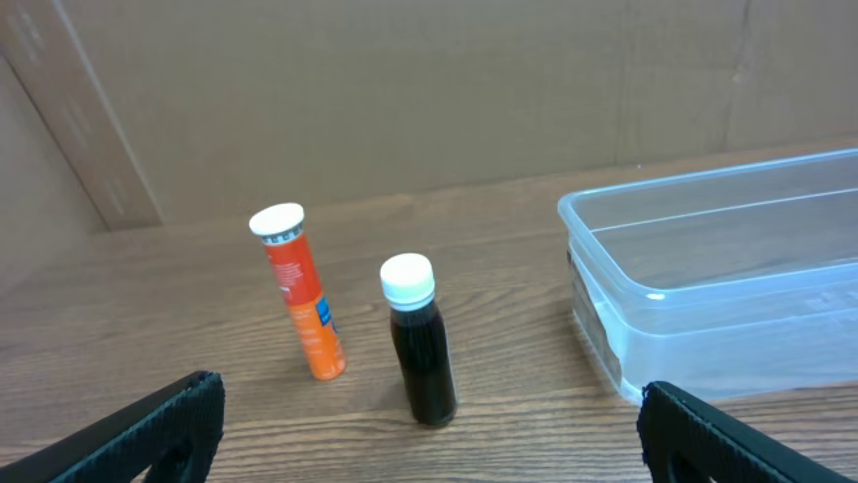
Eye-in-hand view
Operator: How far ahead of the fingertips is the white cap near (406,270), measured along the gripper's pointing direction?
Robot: About 14.3 cm
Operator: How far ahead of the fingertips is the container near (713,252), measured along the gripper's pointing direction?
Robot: About 24.7 cm
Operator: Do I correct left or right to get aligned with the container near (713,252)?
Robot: Right
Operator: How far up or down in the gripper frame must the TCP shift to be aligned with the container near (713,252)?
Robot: 9.2 cm down
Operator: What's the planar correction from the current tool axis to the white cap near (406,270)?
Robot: 1.3 cm to the left / 4.9 cm down
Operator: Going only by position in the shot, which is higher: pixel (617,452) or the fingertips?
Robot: The fingertips
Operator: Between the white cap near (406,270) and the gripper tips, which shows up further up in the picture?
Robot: The white cap near (406,270)
